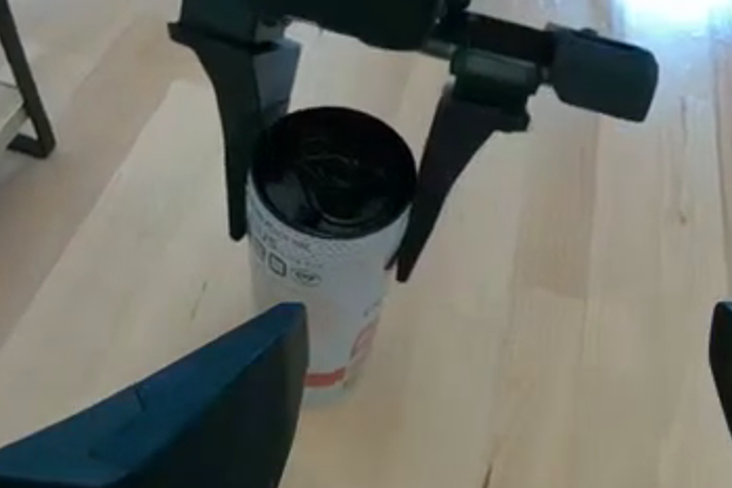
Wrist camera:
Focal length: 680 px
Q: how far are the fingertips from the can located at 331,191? 4.9 in from the fingertips.
